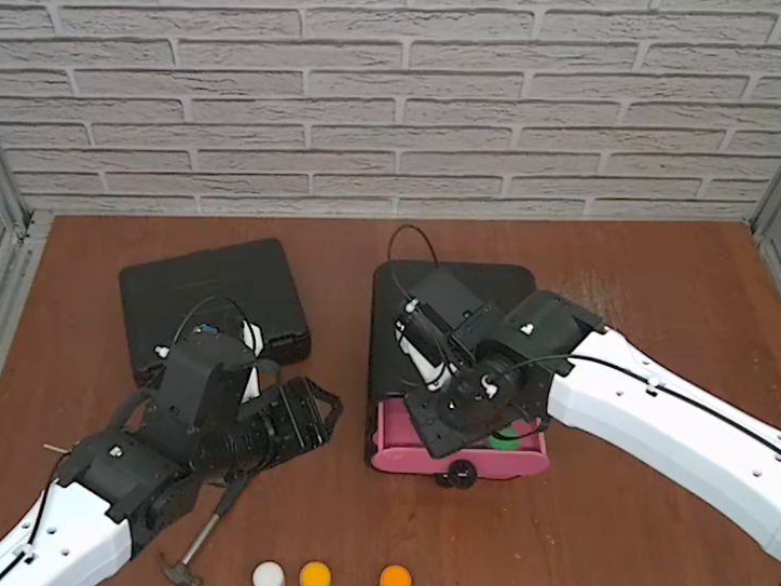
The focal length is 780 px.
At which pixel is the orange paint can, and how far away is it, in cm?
(395, 580), 84.4 cm
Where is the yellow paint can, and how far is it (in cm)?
(315, 582), 85.2 cm
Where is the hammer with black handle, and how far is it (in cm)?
(182, 573), 87.2 cm
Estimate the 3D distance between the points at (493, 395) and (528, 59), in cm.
64.3
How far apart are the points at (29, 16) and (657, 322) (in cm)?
94.7
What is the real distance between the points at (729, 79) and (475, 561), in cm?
73.3
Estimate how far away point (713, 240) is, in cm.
122.3
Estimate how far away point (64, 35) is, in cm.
102.3
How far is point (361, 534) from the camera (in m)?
0.914
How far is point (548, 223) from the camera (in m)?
1.237
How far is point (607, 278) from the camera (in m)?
1.166
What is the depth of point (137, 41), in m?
1.035
